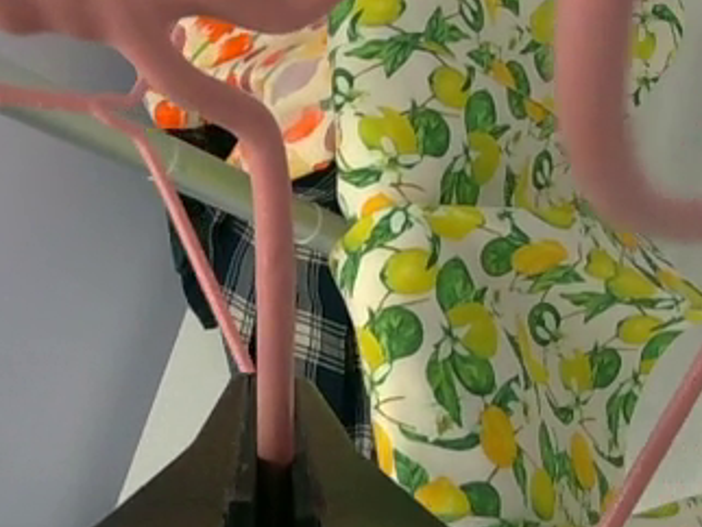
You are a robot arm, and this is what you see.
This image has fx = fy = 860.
does point (458, 380) sit closer to the lens than point (537, 197) does
Reply YES or NO.
YES

Can you tell how far point (482, 286) is from the camera?
33.4 cm

As seen in the photo, which lies farther from the camera: point (49, 362) or point (234, 427)?
point (49, 362)

what is distance of point (197, 406) to the camera
85.8 cm

How far from the camera would you say point (554, 403) is?
34.9 cm

